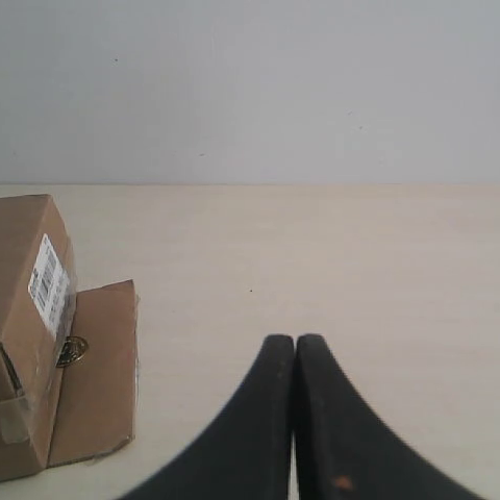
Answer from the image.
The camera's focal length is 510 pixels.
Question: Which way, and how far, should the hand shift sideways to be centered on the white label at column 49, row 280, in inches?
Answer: Left: 6.5 in.

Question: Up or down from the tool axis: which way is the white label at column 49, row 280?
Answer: Down.

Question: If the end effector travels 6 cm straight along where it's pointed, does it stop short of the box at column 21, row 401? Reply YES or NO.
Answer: YES.

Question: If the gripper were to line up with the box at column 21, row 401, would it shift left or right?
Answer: Left.

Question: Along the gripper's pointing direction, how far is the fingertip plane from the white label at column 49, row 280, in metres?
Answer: 0.225 m.

